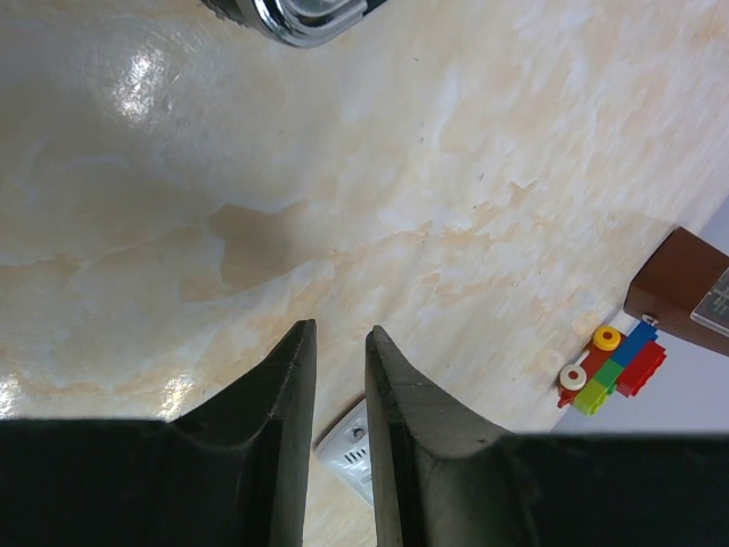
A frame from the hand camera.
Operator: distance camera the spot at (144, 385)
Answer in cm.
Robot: 14 centimeters
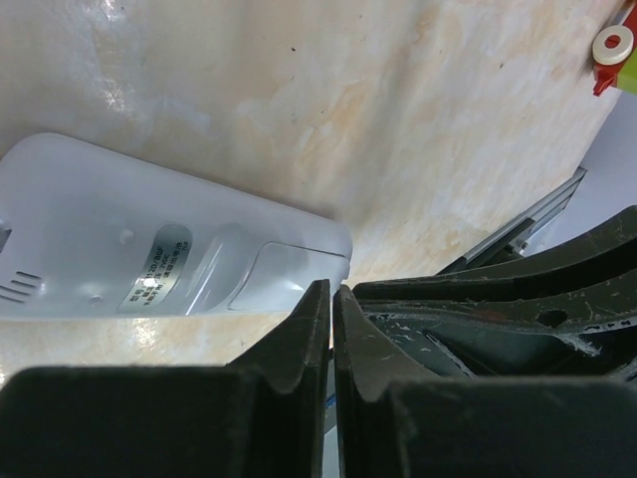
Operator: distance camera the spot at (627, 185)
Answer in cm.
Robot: 64 centimeters
